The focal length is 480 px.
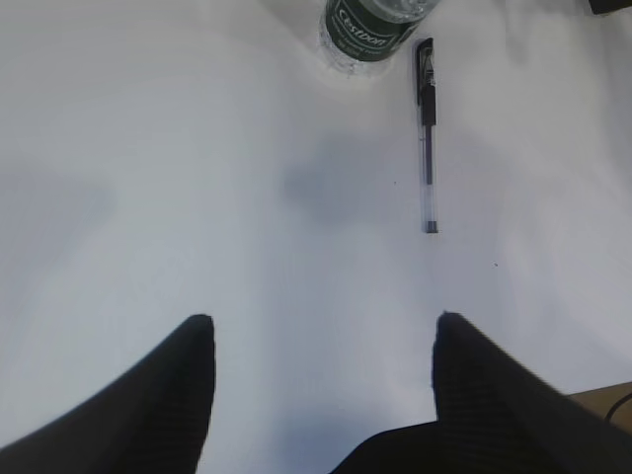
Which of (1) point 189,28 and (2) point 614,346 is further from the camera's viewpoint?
(2) point 614,346

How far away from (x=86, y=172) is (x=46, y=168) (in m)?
0.02

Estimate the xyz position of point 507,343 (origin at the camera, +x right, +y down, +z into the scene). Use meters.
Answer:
(0.146, 0.094, 0.374)

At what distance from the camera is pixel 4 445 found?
0.965 ft

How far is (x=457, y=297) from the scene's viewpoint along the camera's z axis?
369 millimetres

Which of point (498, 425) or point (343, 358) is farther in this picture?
point (343, 358)

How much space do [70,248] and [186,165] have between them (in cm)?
9.0

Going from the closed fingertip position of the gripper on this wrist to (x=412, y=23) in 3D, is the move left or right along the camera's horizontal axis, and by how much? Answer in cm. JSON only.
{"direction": "right", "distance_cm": 5.6}

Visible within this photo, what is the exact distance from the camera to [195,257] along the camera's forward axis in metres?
0.33

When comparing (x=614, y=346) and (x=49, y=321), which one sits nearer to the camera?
(x=49, y=321)

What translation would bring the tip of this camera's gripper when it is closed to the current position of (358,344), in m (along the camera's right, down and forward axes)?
(0.028, 0.057, 0.228)

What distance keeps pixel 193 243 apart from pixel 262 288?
0.06m

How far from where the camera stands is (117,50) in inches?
13.11

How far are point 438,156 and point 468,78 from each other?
0.229 feet

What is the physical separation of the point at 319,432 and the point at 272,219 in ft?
0.49

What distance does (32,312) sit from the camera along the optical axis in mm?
306

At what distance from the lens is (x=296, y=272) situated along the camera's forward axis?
344 mm

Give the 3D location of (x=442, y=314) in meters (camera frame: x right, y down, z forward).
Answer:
(0.095, 0.070, 0.365)

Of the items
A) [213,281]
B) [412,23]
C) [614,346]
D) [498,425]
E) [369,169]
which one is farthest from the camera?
[614,346]

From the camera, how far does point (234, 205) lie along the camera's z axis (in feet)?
1.11

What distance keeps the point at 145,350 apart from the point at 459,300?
8.92 inches

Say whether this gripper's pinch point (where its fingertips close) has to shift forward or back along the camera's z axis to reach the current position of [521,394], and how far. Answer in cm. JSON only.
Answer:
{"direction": "back", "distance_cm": 3.9}

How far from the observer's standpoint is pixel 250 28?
0.35m

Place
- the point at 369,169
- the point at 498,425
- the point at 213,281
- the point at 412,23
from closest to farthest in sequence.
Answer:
the point at 498,425, the point at 412,23, the point at 213,281, the point at 369,169

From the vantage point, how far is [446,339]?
0.11 metres

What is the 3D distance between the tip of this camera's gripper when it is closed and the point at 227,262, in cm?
22.3

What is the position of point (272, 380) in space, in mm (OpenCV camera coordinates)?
(-30, 109, 333)
